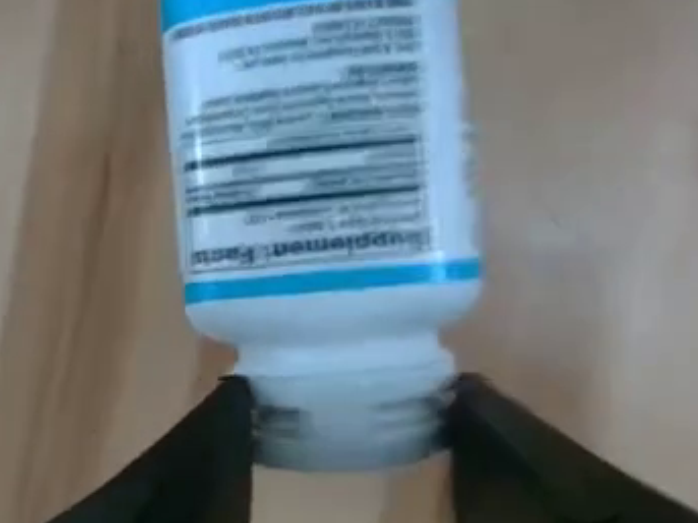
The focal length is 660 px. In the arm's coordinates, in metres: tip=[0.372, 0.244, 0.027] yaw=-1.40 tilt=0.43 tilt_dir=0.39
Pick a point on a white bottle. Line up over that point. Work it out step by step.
White bottle: pixel (332, 267)
Spot straight below the gripper: (337, 408)
Gap right in the picture ≈ 0.000 m
Gap up in the picture ≈ 0.022 m
Picture right, in the arm's axes = (cos(yaw), sin(yaw)) = (cos(-1.40), sin(-1.40)) = (0.170, -0.985)
Picture up, in the arm's axes = (-sin(yaw), cos(yaw)) = (0.985, 0.170)
Move = gap right × picture right + gap up × picture up = 0.000 × (0.170, -0.985) + 0.022 × (0.985, 0.170) = (0.022, 0.004) m
New position = tip + move = (0.372, 0.244) + (0.022, 0.004) = (0.394, 0.248) m
Distance to move = √(0.022² + 0.004²) = 0.022 m
Lined up before moving (within 0.02 m)? 0.022 ≥ 0.02, so no
